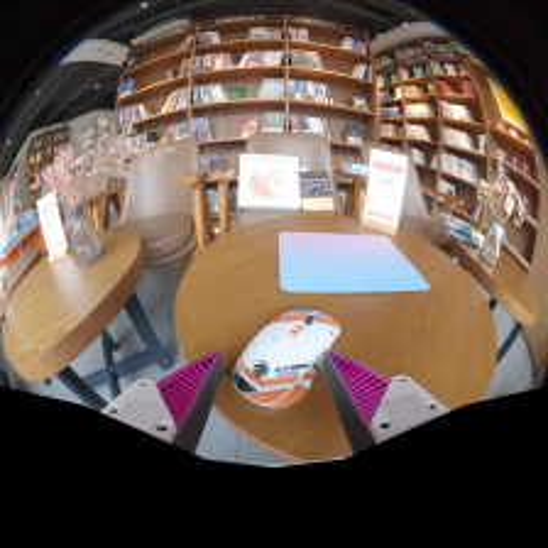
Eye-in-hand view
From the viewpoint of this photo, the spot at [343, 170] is 80.0cm away.
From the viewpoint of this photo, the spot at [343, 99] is 154.4cm away.
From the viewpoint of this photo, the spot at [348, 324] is 24.4cm away.
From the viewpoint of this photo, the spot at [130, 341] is 77.5cm away.
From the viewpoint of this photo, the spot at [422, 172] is 221.7cm away.
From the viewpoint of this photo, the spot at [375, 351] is 20.7cm away.
